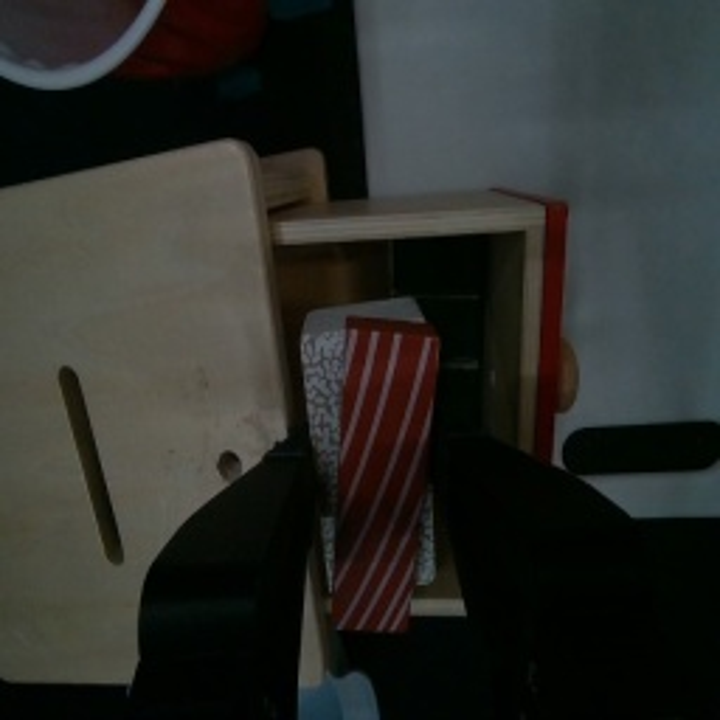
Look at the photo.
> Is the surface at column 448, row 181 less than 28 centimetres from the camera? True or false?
true
